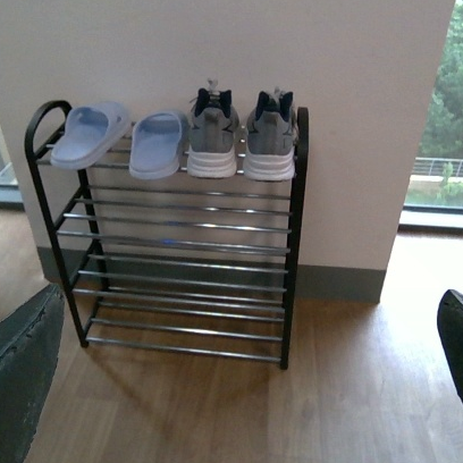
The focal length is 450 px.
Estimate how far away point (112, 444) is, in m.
0.885
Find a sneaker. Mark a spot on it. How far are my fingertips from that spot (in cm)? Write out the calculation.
Where the fingertips would meet: at (249, 301), depth ~ 10.0 cm
Sneaker: at (271, 123), depth ~ 68.1 cm
Ahead = object depth - fingertip depth = 68.1 - 10.0 = 58.1 cm
Right of the fingertips ~ 7.8 cm
Down from the fingertips ~ -13.8 cm
Straight-line distance = sqrt(ahead**2 + right**2 + down**2) = sqrt(58.1**2 + 7.8**2 + (-13.8)**2) = 60.2 cm
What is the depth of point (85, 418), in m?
0.928
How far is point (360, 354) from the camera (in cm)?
103.6
